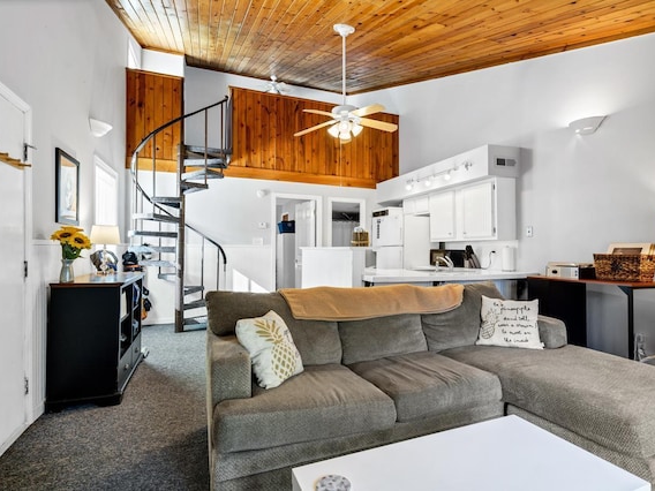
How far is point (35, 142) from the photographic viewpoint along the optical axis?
2664 millimetres

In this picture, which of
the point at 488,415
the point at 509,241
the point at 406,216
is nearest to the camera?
the point at 488,415

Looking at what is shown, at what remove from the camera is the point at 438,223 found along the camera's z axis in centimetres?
537

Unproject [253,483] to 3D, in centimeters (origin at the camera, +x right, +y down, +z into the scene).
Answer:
(-32, 103, 163)

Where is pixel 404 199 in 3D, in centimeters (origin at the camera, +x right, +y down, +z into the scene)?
(129, -76, 626)

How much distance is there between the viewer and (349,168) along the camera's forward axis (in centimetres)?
667

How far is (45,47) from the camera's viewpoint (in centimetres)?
281

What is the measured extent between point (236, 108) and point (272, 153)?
874mm

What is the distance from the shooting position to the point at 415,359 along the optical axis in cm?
240

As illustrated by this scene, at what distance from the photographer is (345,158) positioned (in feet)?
21.8

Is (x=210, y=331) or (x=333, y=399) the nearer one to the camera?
(x=333, y=399)

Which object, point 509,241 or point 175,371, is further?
point 509,241

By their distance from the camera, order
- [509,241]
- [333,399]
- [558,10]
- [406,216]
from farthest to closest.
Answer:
[406,216] > [509,241] > [558,10] > [333,399]

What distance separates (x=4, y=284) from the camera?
7.26ft

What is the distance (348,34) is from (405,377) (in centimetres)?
368

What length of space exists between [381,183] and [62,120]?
476cm

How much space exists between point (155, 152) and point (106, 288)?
2877 mm

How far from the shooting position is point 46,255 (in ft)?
9.15

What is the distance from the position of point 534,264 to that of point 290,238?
4.50 m

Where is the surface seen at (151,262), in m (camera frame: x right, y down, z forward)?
(-2.30, 0.22, 4.95)

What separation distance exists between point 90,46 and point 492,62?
4569 mm

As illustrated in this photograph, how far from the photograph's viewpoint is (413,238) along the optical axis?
5.80 meters

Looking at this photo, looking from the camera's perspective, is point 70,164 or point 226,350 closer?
point 226,350
